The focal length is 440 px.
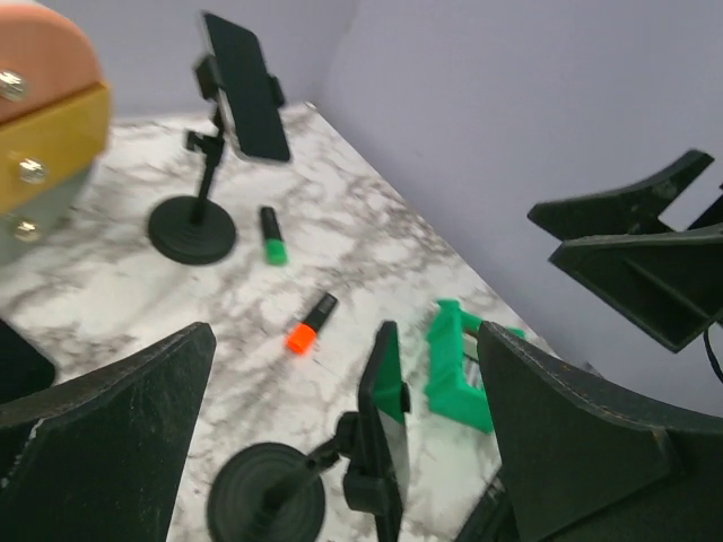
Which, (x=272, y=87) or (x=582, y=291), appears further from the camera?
(x=582, y=291)

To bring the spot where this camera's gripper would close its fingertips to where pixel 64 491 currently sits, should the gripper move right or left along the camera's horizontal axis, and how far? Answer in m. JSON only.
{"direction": "left", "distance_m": 0.045}

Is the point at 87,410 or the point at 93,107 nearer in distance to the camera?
the point at 87,410

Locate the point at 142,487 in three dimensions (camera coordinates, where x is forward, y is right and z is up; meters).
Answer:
(0.101, -0.051, -0.049)

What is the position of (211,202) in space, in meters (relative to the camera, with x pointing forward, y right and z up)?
(0.605, -0.210, 0.101)

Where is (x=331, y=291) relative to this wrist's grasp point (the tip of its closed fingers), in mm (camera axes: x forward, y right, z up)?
(477, -41, -3)

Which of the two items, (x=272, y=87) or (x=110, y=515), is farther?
(x=272, y=87)

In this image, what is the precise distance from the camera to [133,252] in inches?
20.53

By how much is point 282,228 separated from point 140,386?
573 millimetres

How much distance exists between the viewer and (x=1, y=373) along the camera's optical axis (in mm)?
304

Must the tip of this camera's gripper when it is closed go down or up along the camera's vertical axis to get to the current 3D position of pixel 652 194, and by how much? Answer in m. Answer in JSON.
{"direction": "up", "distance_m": 0.076}

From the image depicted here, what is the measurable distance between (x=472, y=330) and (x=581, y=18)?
1.543 ft

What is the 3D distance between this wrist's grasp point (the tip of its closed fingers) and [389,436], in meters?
0.117

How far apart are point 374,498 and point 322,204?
22.14 inches

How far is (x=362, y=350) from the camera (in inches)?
23.02

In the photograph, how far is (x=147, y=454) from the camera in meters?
0.104

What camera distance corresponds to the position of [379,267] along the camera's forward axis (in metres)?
0.706

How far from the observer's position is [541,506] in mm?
97

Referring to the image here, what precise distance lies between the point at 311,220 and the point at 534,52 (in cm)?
42.9

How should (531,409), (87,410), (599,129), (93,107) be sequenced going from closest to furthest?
(87,410) → (531,409) → (93,107) → (599,129)

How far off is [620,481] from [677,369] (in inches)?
30.96

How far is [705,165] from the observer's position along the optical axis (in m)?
0.297

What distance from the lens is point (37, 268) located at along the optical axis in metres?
0.458

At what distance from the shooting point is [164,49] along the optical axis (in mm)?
620

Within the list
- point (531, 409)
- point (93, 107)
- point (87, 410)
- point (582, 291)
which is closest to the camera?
point (87, 410)

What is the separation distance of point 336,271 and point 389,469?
1.407 ft

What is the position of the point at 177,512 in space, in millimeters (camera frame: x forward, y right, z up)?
(382, -163, -205)
